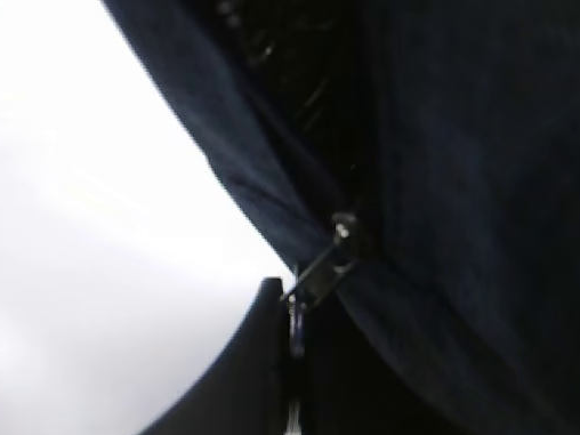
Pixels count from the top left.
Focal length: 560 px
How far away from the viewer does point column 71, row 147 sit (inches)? Roughly 10.4 inches.
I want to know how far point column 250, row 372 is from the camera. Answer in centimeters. The camera is 8.3 centimeters from point column 250, row 372.
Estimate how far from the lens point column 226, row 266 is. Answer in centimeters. Approximately 20.1 centimeters.
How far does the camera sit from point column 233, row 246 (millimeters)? Point column 233, row 246 sits about 205 millimeters away.
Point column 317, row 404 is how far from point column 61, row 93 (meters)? Just about 0.264 meters.
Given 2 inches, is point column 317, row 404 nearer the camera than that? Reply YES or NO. NO
